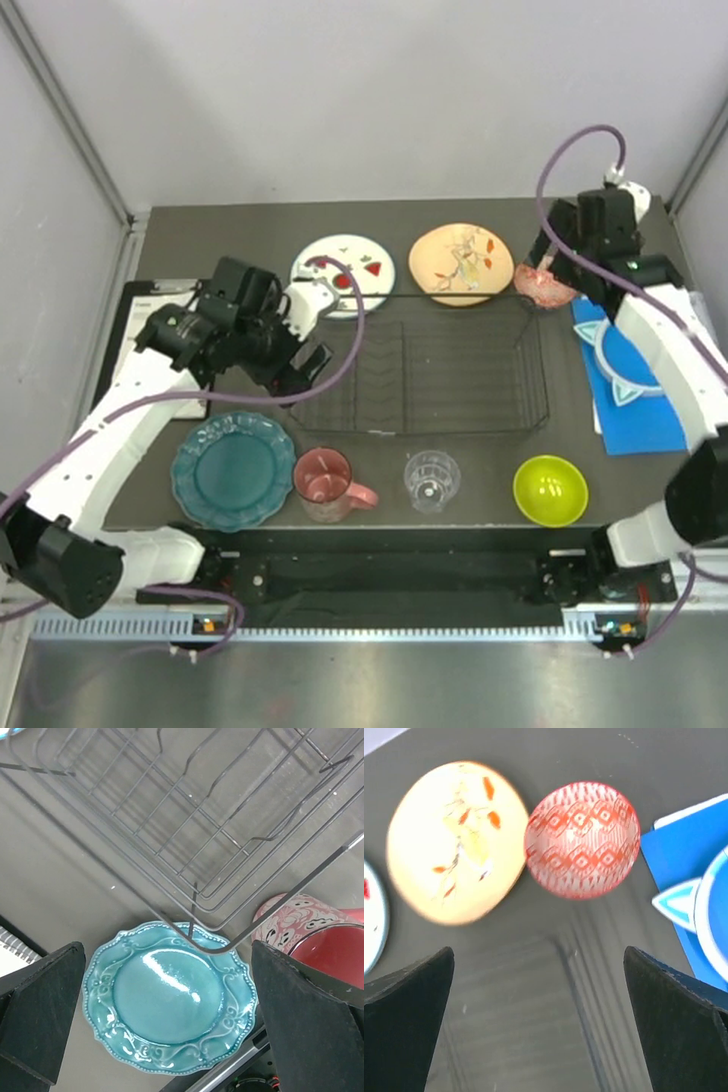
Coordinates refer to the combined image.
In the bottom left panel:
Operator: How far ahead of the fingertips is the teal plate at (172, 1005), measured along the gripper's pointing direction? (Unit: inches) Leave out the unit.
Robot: 2.5
